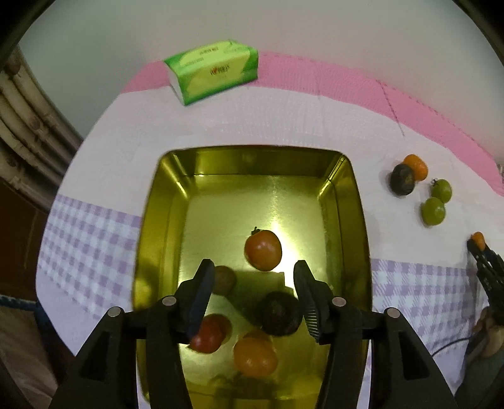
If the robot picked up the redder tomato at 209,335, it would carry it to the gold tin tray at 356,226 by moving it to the right in the frame.
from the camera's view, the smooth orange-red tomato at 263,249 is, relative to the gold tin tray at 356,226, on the left.
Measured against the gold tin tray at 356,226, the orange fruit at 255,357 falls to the left in the image.
